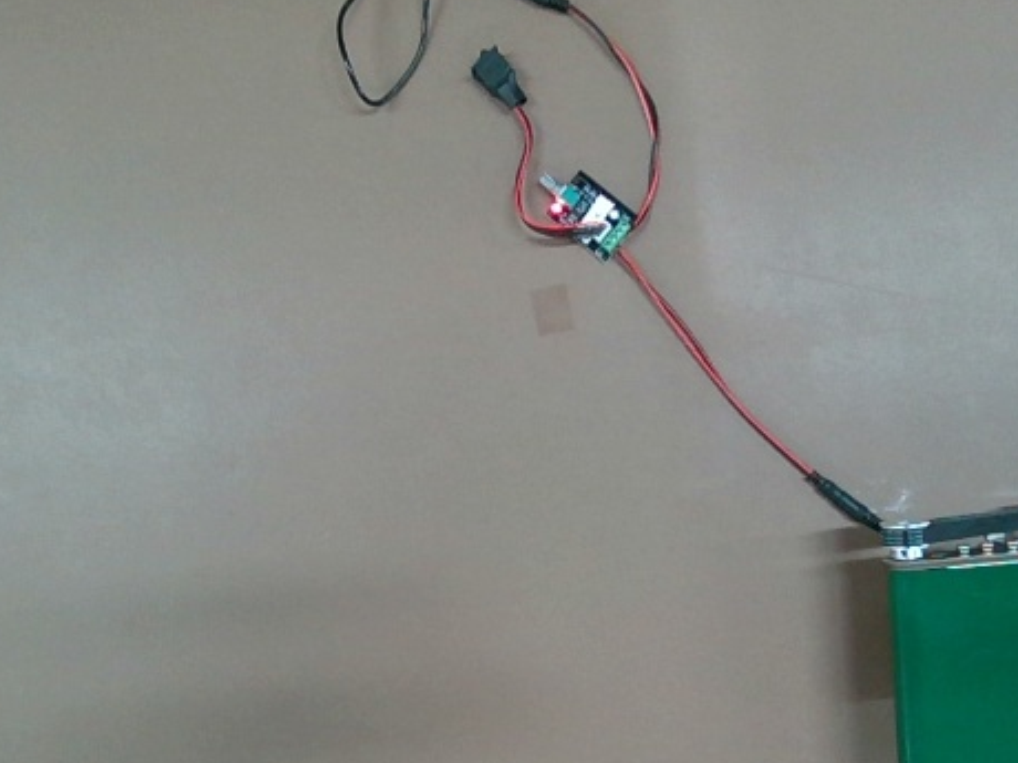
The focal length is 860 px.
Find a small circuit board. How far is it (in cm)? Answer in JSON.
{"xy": [583, 202], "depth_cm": 54.0}
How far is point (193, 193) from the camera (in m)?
0.552
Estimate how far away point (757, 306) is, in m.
0.550
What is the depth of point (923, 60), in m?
0.532
